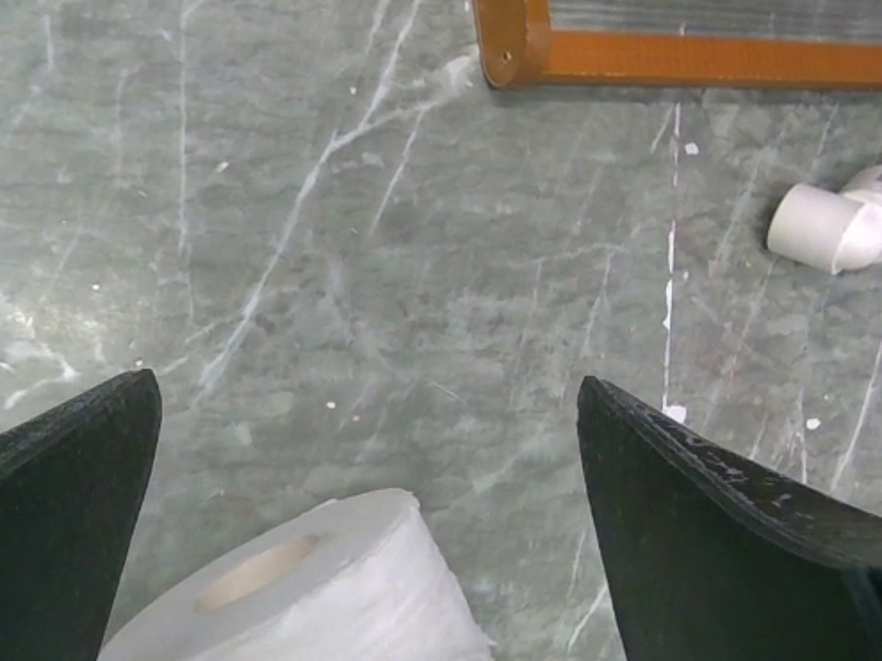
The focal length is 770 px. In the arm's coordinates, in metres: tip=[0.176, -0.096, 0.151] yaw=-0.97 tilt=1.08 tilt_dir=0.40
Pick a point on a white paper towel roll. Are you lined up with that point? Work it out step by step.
White paper towel roll: pixel (318, 631)
Spot straight below the gripper: (245, 404)
Error right in the picture: about 0.005 m
Error up in the picture: about -0.055 m
Picture right, in the arm's axes = (cos(yaw), sin(yaw)) = (cos(-0.97), sin(-0.97)) = (0.565, -0.825)
Picture up, in the arm's axes = (-sin(yaw), cos(yaw)) = (0.825, 0.565)
Move = error right * picture right + error up * picture up = 0.005 * (0.565, -0.825) + (-0.055) * (0.825, 0.565) = (-0.043, -0.035) m
Goal = tip + move = (0.176, -0.096) + (-0.043, -0.035) = (0.133, -0.131) m
Distance to move = sqrt((-0.043)^2 + (-0.035)^2) = 0.055 m
Lined up (within 0.02 m)? 0.055 >= 0.02, so no
